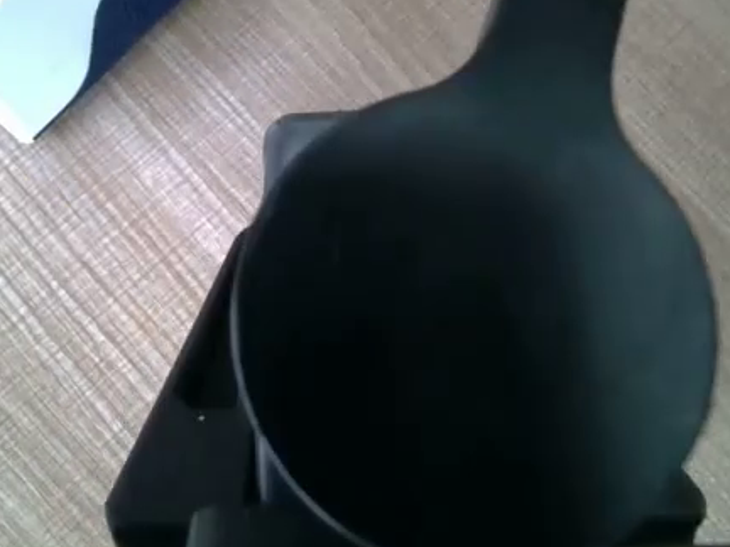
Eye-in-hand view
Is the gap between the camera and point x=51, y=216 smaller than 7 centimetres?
No

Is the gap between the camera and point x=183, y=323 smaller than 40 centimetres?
Yes

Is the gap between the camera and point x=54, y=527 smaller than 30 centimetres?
Yes

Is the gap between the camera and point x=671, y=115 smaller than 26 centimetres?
Yes

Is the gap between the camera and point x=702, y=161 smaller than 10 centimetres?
No

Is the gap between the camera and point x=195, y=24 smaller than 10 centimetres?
No

